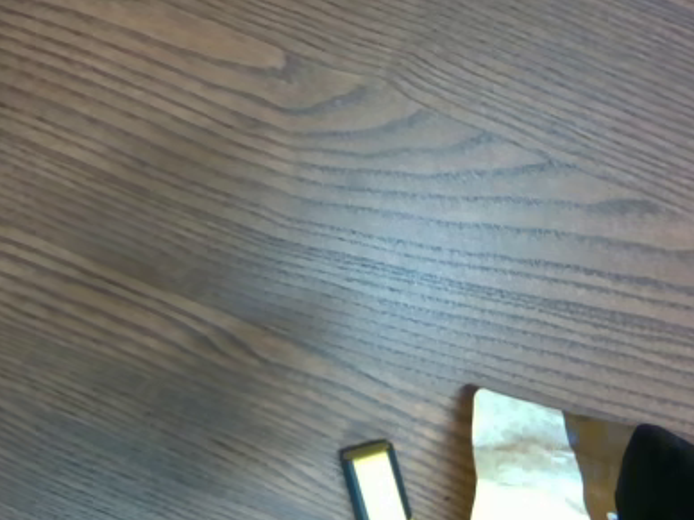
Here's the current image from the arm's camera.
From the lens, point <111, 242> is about 0.253 meters away.
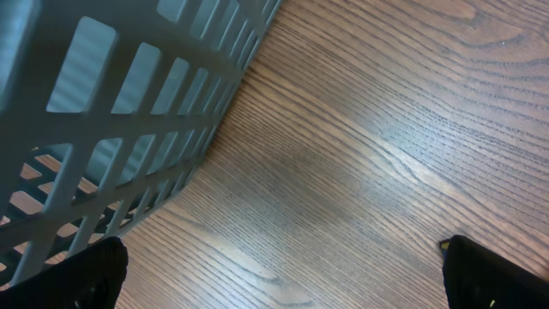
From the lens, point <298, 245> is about 0.260 meters away.
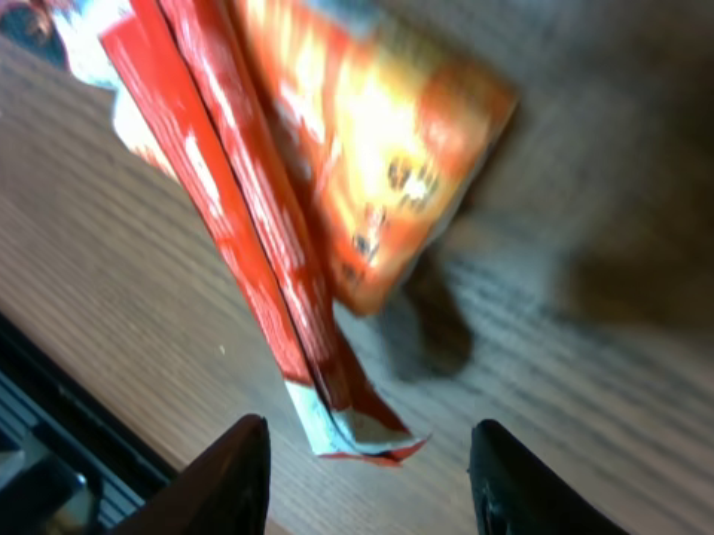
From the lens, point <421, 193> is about 0.083 meters away.
